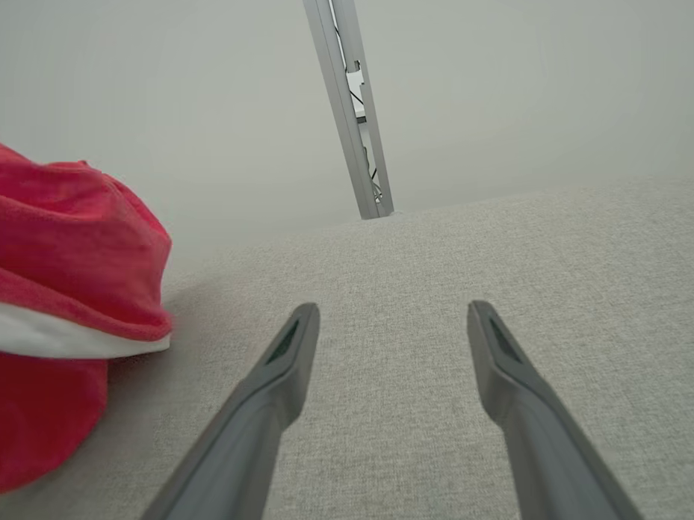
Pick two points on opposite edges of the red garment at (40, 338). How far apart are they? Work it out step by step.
True size ≈ 15.4 cm
Edge pixels: (40, 165), (40, 475)
Apparent size = 475 - 165 = 310 px
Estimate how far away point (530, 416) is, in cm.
6.9
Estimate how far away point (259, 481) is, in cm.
6.7
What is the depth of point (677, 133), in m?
0.617
